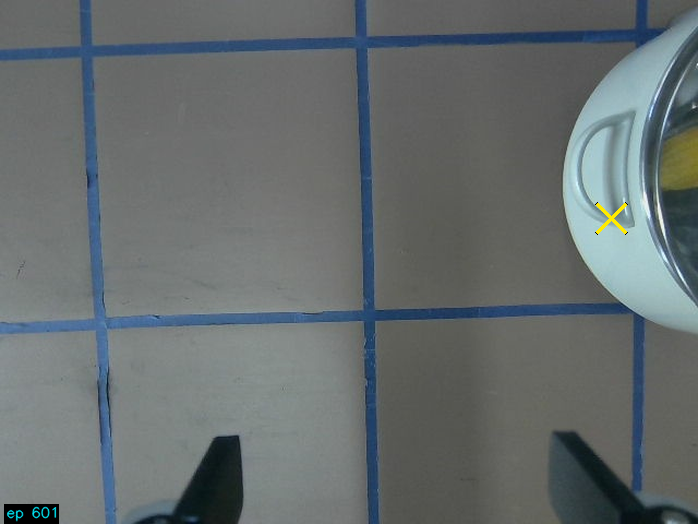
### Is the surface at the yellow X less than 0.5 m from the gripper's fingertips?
Yes.

